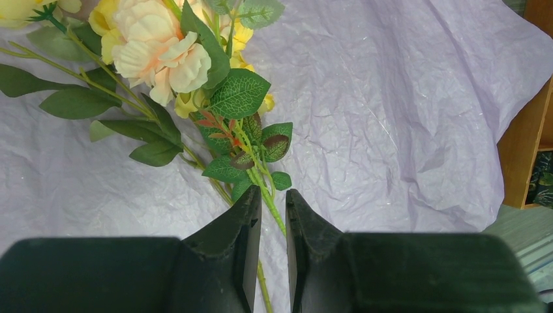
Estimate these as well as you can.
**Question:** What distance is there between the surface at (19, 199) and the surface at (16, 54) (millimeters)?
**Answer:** around 97 mm

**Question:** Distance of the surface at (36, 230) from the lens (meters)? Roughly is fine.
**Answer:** around 0.20 m

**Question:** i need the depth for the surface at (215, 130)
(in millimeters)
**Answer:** around 201 mm

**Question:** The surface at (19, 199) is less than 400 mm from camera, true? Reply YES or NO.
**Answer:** YES

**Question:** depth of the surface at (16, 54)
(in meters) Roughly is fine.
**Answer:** around 0.18 m

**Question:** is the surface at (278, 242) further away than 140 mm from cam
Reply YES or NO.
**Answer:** YES

